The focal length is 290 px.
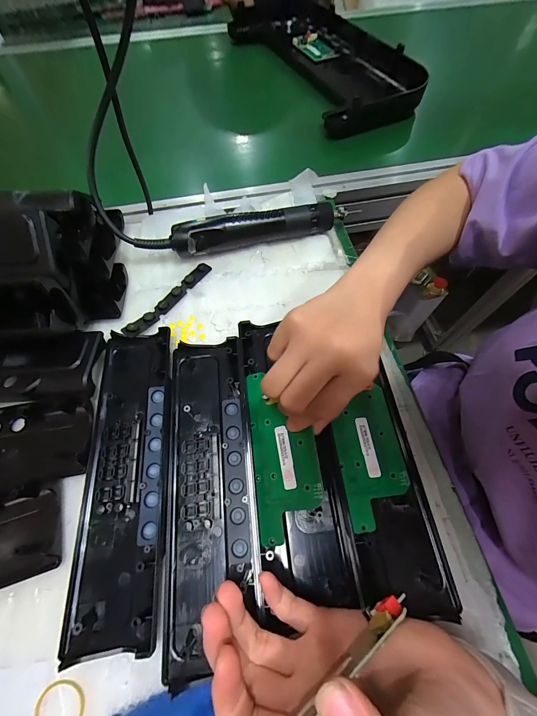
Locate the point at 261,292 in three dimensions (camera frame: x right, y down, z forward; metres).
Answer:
(-0.008, -0.076, 0.333)

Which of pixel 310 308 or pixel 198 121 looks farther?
pixel 198 121

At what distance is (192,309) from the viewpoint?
319 millimetres

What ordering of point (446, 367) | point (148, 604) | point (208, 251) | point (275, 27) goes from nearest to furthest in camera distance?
1. point (148, 604)
2. point (208, 251)
3. point (446, 367)
4. point (275, 27)

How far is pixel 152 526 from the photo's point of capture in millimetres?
226

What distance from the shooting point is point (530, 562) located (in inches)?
9.26

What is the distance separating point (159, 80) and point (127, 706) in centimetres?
132.2

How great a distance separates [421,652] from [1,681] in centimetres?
26.8

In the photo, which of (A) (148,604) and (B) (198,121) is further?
(B) (198,121)

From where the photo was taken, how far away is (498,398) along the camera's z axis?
239mm

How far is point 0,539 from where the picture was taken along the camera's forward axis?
0.737 ft

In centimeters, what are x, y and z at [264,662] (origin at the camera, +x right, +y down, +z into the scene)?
(-0.2, 17.4, 16.5)

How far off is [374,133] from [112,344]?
539 millimetres

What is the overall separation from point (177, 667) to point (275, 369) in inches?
8.13

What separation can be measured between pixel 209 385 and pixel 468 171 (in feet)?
1.077

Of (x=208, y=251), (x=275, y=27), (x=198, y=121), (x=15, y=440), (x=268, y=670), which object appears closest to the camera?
(x=268, y=670)

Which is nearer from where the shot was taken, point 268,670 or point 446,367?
point 268,670

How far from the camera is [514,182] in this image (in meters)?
0.245

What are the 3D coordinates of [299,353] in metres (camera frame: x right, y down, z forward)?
(0.021, -0.003, 0.194)

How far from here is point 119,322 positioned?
1.036ft

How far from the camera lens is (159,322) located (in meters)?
0.314

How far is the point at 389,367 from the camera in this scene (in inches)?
11.52

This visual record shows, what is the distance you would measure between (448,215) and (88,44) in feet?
2.924
